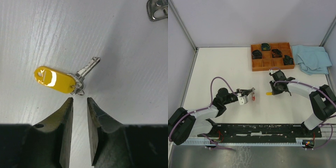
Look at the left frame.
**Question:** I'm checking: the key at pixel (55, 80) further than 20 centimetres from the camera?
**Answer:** no

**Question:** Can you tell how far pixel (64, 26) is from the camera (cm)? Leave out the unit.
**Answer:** 13.2

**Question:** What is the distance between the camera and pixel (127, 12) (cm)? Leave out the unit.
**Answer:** 12.2

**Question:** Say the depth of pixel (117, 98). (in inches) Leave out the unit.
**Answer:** 6.3

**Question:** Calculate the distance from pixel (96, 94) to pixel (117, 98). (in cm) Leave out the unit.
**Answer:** 2.5

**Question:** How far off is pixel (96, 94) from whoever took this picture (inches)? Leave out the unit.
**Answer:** 6.3

